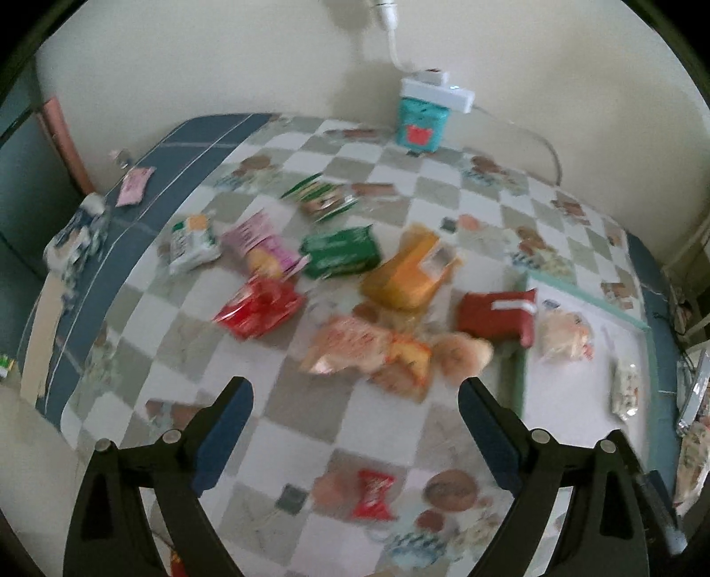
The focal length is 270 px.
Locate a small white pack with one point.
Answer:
(624,389)

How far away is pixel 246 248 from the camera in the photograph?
24.4 centimetres

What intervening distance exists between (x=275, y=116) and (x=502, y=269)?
49.5 centimetres

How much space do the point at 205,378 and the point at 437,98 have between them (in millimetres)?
468

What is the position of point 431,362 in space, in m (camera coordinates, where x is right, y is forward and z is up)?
(0.069, 0.233, -0.051)

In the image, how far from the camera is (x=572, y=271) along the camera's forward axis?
29.3 centimetres

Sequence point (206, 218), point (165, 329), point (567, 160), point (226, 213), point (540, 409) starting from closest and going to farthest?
point (540, 409), point (165, 329), point (206, 218), point (226, 213), point (567, 160)

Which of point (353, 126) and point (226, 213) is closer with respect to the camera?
point (226, 213)

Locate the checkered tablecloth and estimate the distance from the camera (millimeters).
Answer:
(310, 426), 203 millimeters

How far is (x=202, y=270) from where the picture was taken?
268 millimetres

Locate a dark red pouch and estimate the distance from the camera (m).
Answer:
(496, 313), 0.219 m

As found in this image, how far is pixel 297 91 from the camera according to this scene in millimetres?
405

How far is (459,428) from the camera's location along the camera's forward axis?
0.206 metres

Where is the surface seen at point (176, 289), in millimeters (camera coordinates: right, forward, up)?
(-196, 256, 18)

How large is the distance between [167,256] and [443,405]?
346 mm

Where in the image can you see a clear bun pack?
[564,334]

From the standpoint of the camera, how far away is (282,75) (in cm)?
37.7

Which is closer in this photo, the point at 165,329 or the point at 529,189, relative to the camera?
the point at 165,329

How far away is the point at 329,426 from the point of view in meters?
0.204

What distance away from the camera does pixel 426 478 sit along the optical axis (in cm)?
18.5

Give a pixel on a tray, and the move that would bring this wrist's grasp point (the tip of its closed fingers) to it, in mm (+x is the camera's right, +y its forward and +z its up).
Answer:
(521, 384), offset (150, 73, -36)

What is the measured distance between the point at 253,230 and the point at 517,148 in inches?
18.69

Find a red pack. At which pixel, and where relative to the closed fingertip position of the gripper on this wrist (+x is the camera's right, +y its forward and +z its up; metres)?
(259, 306), offset (-0.071, 0.069, 0.033)
